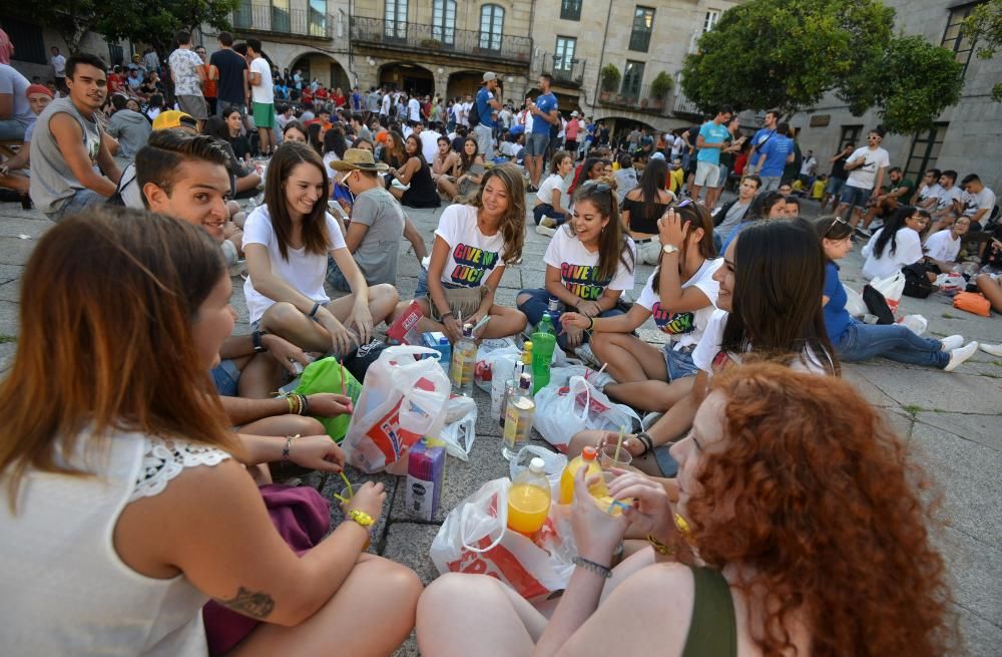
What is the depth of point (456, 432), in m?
2.705
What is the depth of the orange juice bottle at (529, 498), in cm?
189.1
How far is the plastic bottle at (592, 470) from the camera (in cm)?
201.4
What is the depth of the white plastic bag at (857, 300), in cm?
532.8
